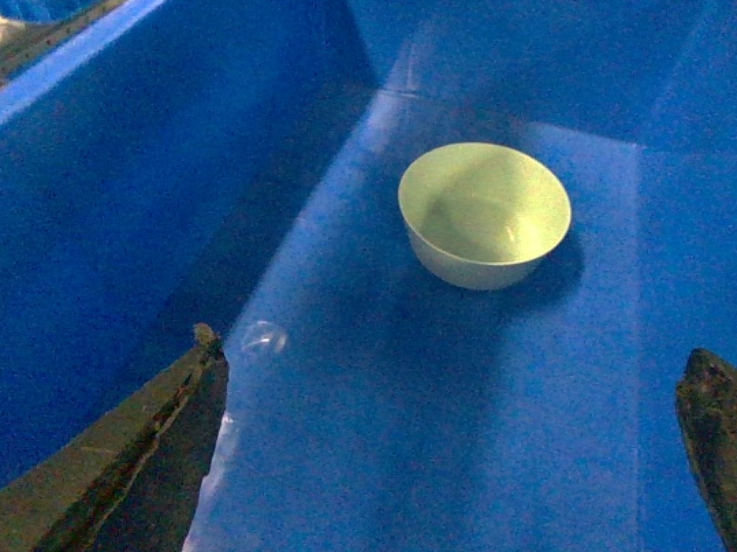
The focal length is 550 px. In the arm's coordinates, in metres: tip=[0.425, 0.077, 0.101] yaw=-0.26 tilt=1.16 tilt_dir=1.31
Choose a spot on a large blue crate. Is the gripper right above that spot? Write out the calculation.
Large blue crate: at (261, 204)
Where the gripper would land: (430, 535)
Error right in the image ~ -0.130 m
Error up in the image ~ 0.231 m
Image right, in the arm's axes = (cos(yaw), sin(yaw)) = (cos(-0.26), sin(-0.26)) = (0.966, -0.257)
Image up, in the arm's axes = (-sin(yaw), cos(yaw)) = (0.257, 0.966)
Move = error right * image right + error up * image up = -0.130 * (0.966, -0.257) + 0.231 * (0.257, 0.966) = (-0.066, 0.257) m
Target = tip + move = (0.425, 0.077) + (-0.066, 0.257) = (0.359, 0.334) m
Distance to move = sqrt((-0.066)**2 + 0.257**2) = 0.265 m
Lined up (within 0.02 m)? 0.265 >= 0.02, so no
